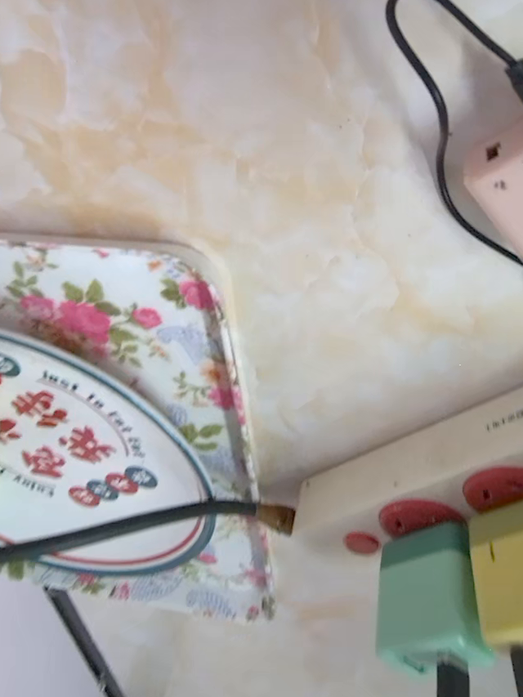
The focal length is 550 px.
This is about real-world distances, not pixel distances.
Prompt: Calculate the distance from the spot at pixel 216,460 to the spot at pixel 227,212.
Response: ~6.2 in

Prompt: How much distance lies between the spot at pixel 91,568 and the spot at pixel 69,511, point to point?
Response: ~1.5 in

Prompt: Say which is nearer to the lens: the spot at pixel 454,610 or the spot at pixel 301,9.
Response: The spot at pixel 301,9

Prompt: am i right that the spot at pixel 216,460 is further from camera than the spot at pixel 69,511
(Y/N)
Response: N

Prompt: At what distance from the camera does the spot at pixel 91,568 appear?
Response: ~15.4 in

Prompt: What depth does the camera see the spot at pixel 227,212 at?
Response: ~8.4 in

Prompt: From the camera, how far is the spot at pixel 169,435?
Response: ~10.7 in

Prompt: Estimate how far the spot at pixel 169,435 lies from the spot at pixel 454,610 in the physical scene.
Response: ~5.1 in

